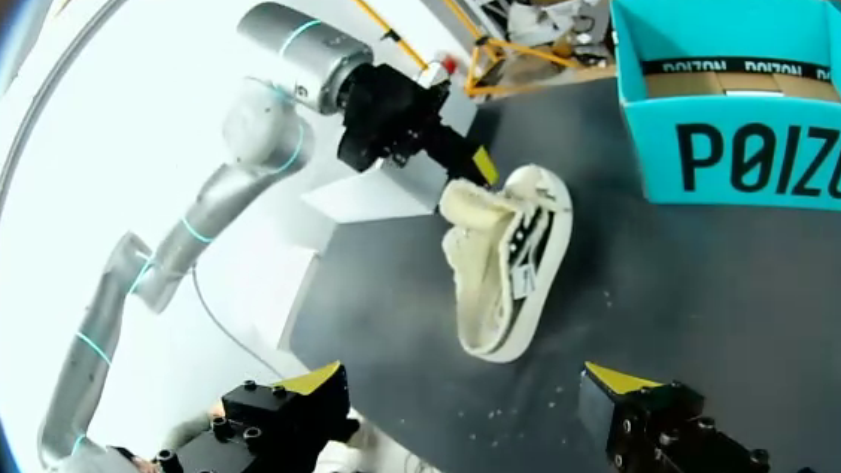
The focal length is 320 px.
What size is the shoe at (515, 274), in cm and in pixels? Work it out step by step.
Real size ≈ 17.3 cm
Edge pixels: (501, 193), (528, 344)
Size in pixels = √((528 − 501)² + (344 − 193)²) = 153 px
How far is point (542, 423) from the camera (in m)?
0.302
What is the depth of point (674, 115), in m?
0.208
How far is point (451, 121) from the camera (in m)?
0.601
